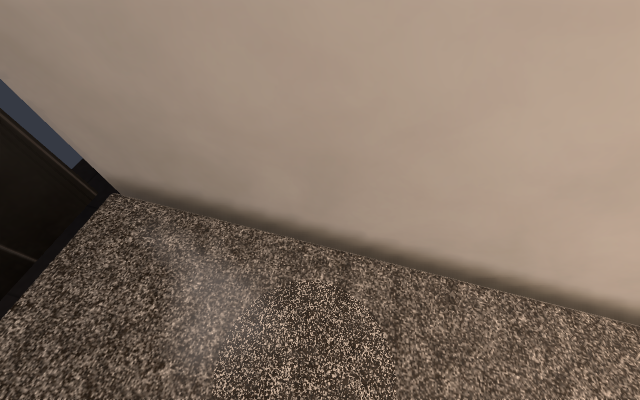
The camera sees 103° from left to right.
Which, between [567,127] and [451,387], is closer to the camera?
[567,127]

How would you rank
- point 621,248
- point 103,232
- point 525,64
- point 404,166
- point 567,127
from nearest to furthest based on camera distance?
1. point 525,64
2. point 567,127
3. point 404,166
4. point 621,248
5. point 103,232

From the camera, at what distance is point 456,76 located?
34.0 centimetres

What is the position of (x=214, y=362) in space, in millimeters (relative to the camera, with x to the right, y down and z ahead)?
(-223, 343, 543)

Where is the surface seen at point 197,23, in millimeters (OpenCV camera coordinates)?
(-175, -253, 368)

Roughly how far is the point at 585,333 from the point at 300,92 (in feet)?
2.766

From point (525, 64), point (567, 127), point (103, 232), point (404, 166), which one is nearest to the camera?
point (525, 64)

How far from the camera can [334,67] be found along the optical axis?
0.370 metres

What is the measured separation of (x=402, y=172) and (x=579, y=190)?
0.290m

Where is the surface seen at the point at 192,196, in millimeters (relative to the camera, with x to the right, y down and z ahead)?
(-409, -11, 825)

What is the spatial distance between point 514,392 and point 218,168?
831mm

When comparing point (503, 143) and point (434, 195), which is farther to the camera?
point (434, 195)

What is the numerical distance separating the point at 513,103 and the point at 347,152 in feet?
0.856

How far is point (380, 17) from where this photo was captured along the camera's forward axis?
0.307 metres

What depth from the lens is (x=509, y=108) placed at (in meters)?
0.356

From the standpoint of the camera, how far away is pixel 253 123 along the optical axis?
49.9 cm

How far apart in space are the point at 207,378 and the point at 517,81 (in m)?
0.734

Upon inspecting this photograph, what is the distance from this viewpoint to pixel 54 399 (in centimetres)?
49.8

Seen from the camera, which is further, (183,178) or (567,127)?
(183,178)

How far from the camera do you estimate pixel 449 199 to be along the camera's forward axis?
537mm

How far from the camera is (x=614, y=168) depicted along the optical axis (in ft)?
1.279

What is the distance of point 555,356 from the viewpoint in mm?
578

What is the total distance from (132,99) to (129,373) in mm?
562
